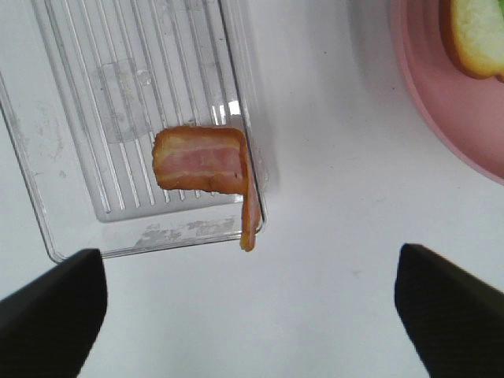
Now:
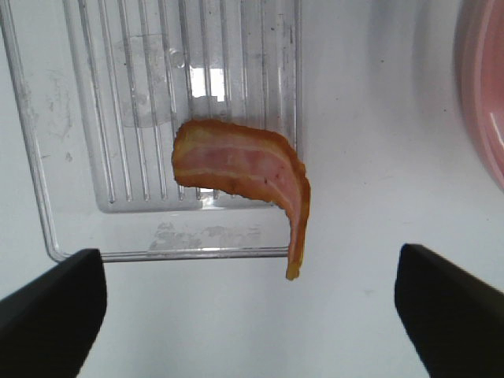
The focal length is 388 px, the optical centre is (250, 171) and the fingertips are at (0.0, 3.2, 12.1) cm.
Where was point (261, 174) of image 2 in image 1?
[230, 169]
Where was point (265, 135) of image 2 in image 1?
[226, 132]
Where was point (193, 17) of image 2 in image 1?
[151, 40]
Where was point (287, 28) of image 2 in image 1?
[234, 37]
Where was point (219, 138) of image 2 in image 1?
[190, 142]
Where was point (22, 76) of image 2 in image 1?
[10, 107]
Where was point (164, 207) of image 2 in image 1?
[153, 211]
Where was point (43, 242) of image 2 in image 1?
[45, 248]
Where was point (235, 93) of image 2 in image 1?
[199, 100]
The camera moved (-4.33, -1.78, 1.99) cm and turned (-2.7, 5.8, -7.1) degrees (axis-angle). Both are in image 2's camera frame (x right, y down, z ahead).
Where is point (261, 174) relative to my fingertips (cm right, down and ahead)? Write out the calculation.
Same point in image 1: (230, 169)
Lens distortion: small
Without the rotation = (230, 169) rotated by (2.7, -5.8, 7.1) degrees = (192, 146)
Shift in x = 192 - 261 = -69 px
Pixels from centre = 192 - 250 = -58 px
Depth = (focal length · move right - pixels from centre · move ahead) / shift = (388 · (-4.33) - (-58) · 1.99) / (-69) = (-1680.04 - (-115.42)) / (-69) = -1564.62 / (-69) = 22.7 cm
Right of the camera = (x - centre x) · depth / focal length = (261 - 250) · 22.7 / 388 = 0.6 cm
Down from the camera = (y - centre y) · depth / focal length = (174 - 171) · 22.7 / 388 = 0.2 cm
From the fingertips = (right, down, depth) - fingertips = (0.6, 0.2, 22.7) - (0.0, 3.2, 12.1) = (0.6, -3.0, 10.6) cm
Between the fingers? no
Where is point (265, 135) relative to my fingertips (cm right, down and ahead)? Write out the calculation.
Same point in image 1: (226, 132)
Lens distortion: small
Without the rotation = (226, 132) rotated by (2.7, -5.8, 7.1) degrees = (192, 108)
Shift in x = 192 - 265 = -73 px
Pixels from centre = 192 - 250 = -58 px
Depth = (focal length · move right - pixels from centre · move ahead) / shift = (388 · (-4.33) - (-58) · 1.99) / (-73) = (-1680.04 - (-115.42)) / (-73) = -1564.62 / (-73) = 21.4 cm
Right of the camera = (x - centre x) · depth / focal length = (265 - 250) · 21.4 / 388 = 0.8 cm
Down from the camera = (y - centre y) · depth / focal length = (135 - 171) · 21.4 / 388 = -2.0 cm
From the fingertips = (right, down, depth) - fingertips = (0.8, -2.0, 21.4) - (0.0, 3.2, 12.1) = (0.8, -5.2, 9.3) cm
Between the fingers? no
